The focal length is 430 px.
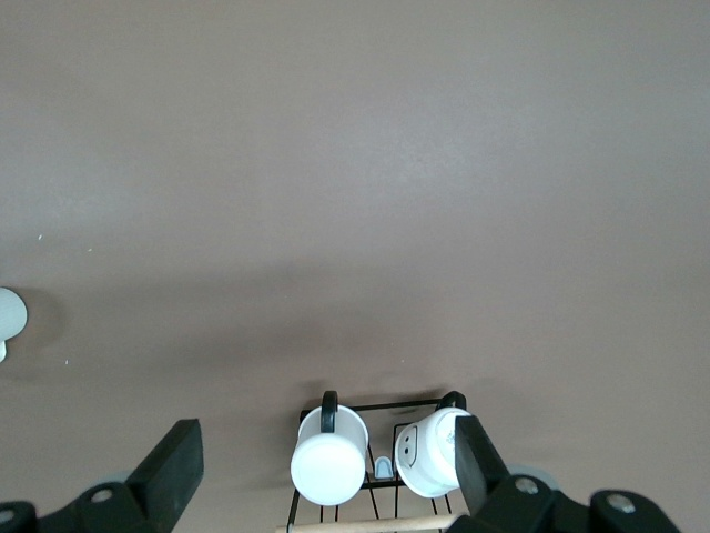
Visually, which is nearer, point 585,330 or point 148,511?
point 148,511

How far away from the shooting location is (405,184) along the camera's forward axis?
1.938 feet

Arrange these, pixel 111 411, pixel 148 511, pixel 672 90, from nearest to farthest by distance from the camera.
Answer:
pixel 148 511, pixel 672 90, pixel 111 411

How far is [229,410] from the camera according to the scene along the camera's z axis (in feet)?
2.113

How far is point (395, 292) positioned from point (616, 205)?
331 mm

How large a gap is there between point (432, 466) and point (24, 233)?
0.631m

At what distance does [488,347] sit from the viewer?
0.627 m

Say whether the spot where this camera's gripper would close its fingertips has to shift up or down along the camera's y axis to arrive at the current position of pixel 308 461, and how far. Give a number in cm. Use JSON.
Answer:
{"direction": "down", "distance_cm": 16.3}

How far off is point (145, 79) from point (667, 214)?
74.0 cm

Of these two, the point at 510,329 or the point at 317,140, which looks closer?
the point at 317,140

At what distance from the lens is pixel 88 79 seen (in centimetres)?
56.9

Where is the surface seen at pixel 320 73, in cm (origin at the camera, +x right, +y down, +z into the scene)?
(-5.0, -25.8, 56.8)

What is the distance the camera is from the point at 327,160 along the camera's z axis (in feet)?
1.922

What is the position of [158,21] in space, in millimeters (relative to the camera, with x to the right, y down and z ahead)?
(-262, -323, 558)

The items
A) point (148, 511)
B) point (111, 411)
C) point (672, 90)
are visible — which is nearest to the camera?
point (148, 511)

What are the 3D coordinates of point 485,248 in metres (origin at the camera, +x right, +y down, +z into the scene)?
(0.180, -0.028, 0.604)

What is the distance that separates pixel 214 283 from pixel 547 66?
0.543 meters

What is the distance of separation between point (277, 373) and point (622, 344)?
1.673 feet

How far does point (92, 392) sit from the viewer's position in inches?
25.21

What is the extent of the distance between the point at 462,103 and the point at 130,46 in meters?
0.447

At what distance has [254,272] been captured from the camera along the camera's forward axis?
24.04 inches

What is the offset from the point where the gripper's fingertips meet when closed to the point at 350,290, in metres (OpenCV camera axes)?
(0.000, -0.028, 0.451)

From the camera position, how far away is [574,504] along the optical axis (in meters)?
0.104

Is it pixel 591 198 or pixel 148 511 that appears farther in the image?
pixel 591 198

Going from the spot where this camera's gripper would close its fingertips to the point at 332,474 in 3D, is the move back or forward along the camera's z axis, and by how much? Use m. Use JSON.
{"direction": "forward", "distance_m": 0.330}

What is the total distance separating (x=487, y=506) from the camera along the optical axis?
98 millimetres

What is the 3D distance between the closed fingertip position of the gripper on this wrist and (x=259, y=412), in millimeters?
525
